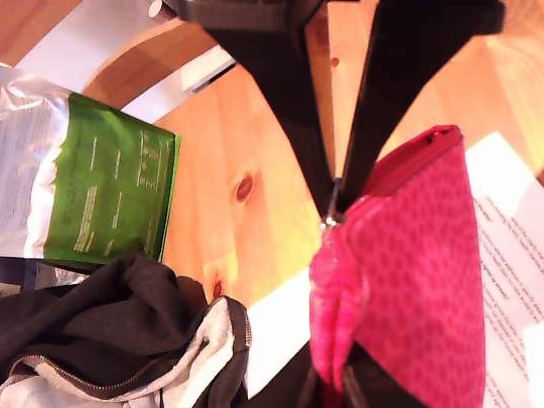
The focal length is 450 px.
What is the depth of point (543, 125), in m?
0.330
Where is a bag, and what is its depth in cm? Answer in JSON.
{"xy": [81, 176], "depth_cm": 44.6}
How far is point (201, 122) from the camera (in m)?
0.539
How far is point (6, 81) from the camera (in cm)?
41.8
